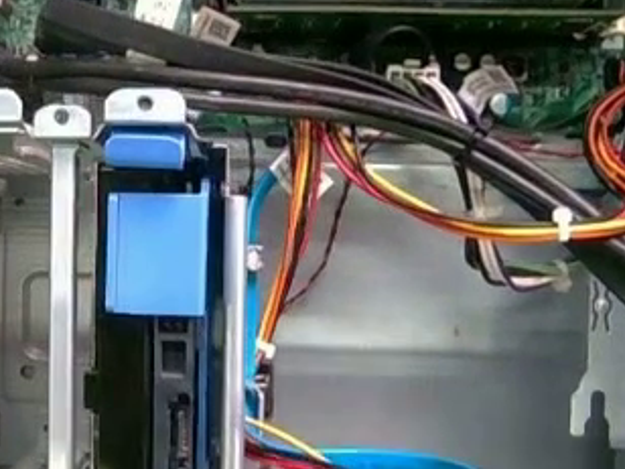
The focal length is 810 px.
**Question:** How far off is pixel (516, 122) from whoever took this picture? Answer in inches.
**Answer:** 12.6 inches

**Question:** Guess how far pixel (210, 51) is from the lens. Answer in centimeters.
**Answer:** 23.7 centimeters

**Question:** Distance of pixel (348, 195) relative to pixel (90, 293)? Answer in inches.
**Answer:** 6.7 inches

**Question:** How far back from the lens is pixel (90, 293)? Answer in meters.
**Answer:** 0.176 meters

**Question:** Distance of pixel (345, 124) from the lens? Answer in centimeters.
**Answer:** 25.3 centimeters

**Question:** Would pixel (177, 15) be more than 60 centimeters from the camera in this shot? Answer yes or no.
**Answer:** no

